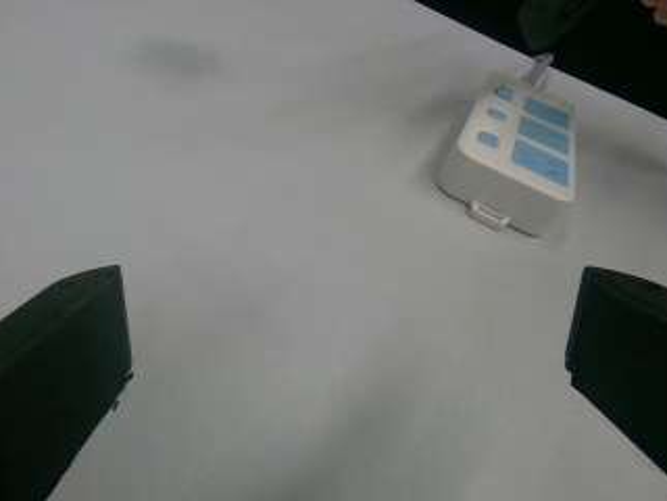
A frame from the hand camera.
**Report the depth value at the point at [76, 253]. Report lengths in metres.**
0.171 metres.

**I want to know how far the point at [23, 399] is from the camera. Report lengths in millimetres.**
58 millimetres.

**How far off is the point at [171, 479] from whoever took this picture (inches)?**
5.0 inches.

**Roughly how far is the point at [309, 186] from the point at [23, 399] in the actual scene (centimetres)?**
19.4 centimetres.

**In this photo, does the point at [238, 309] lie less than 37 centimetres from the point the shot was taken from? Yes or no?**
Yes.

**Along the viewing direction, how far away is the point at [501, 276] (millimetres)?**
235 millimetres.

